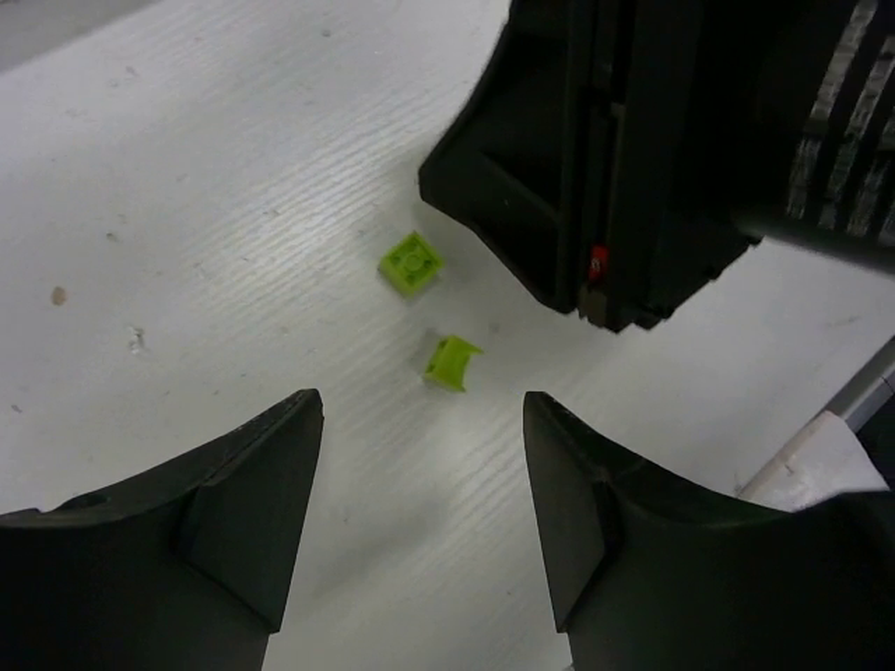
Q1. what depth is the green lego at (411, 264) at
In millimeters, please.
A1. 189 mm

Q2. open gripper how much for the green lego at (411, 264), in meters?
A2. 0.019 m

